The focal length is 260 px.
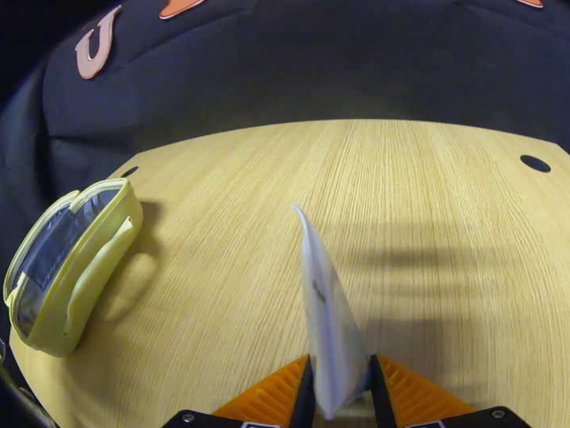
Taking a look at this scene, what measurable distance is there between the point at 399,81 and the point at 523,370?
18.31 inches

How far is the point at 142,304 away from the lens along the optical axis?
0.218 metres

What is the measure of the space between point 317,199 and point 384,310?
15.4 cm

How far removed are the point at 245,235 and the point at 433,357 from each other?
0.205 meters

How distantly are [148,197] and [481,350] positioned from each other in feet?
1.625

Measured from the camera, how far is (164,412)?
0.124 metres

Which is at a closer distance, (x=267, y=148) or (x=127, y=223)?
(x=127, y=223)

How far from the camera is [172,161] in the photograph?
511 mm

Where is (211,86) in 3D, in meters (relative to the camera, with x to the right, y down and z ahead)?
(-0.164, -0.299, 0.454)

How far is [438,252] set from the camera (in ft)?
0.588

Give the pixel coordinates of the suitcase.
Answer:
[65,263]

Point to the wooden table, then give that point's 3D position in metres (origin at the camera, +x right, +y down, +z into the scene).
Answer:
(449, 259), at (0.130, 0.038, 0.171)

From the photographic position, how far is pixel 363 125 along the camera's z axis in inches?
16.31

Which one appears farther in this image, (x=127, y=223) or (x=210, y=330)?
(x=127, y=223)

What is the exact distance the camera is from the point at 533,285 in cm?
12.4

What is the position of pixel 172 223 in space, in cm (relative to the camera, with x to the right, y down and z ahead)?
(-14.9, 0.9, 31.5)

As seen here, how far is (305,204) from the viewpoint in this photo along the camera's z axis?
271 mm

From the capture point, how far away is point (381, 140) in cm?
35.7
